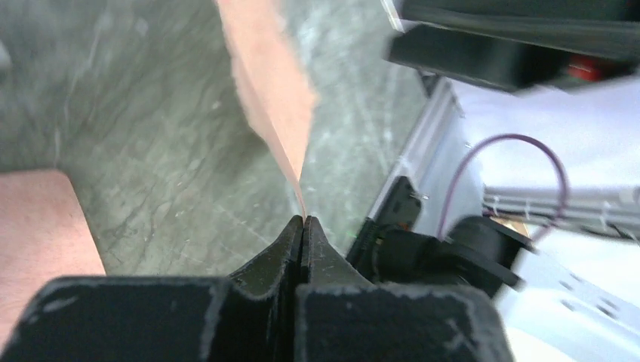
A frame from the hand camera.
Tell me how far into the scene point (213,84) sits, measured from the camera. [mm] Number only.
247
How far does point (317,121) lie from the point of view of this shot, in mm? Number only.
324
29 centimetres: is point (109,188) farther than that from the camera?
No
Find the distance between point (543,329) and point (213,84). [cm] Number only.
33.0
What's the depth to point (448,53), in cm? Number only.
17.5
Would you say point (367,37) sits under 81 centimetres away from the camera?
Yes
